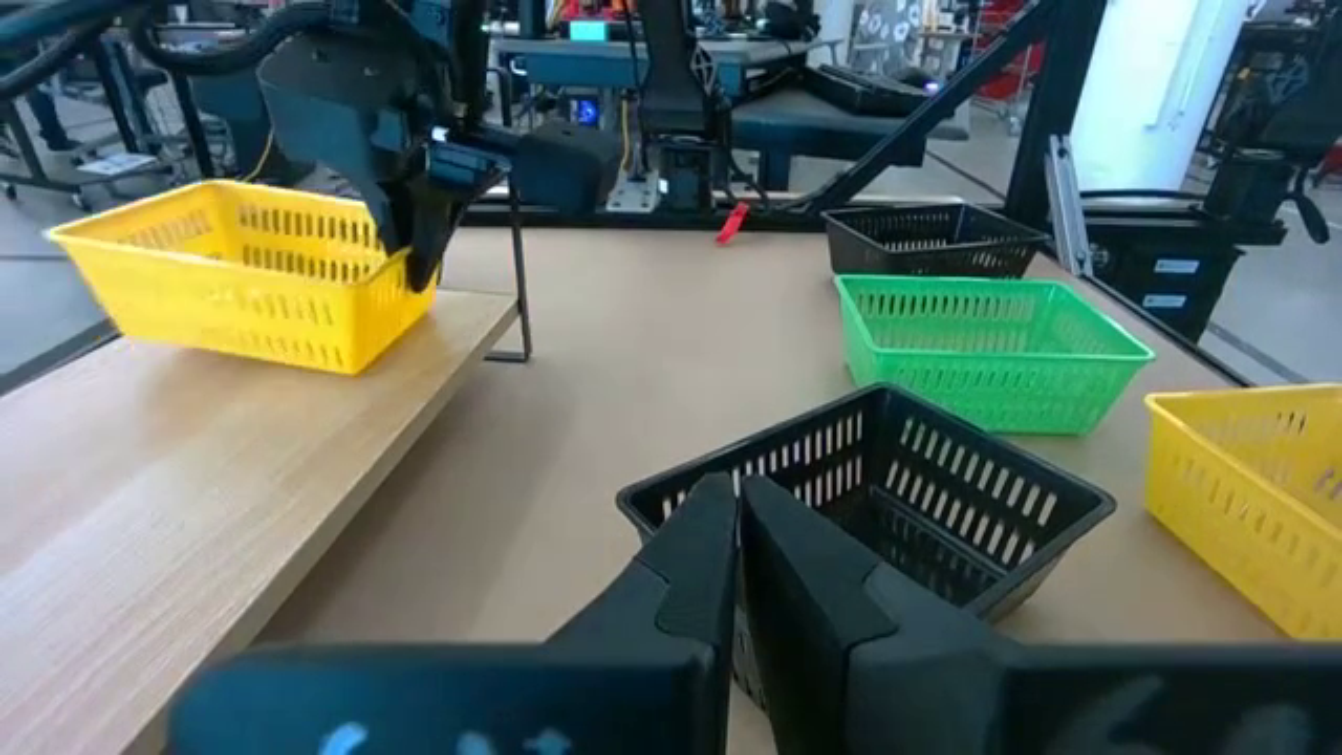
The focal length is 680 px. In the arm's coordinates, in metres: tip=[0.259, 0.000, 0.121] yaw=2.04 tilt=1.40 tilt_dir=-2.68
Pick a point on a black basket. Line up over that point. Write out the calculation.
Black basket: pixel (902, 483)
Where the gripper would land: below the picture
Offset right in the picture ≈ 0.108 m
Offset up in the picture ≈ 0.189 m
Picture right, in the arm's axes = (cos(yaw), sin(yaw)) = (cos(2.04), sin(2.04)) = (-0.452, 0.892)
Picture up, in the arm's axes = (-sin(yaw), cos(yaw)) = (-0.892, -0.452)
Move = offset right × picture right + offset up × picture up = 0.108 × (-0.452, 0.892) + 0.189 × (-0.892, -0.452) = (-0.217, 0.011) m
New position = tip + move = (0.259, 0.000) + (-0.217, 0.011) = (0.042, 0.011) m
Length of the move = √((-0.217)² + 0.011²) = 0.217 m
Already lined up (within 0.02 m)? 0.217 ≥ 0.02, so no
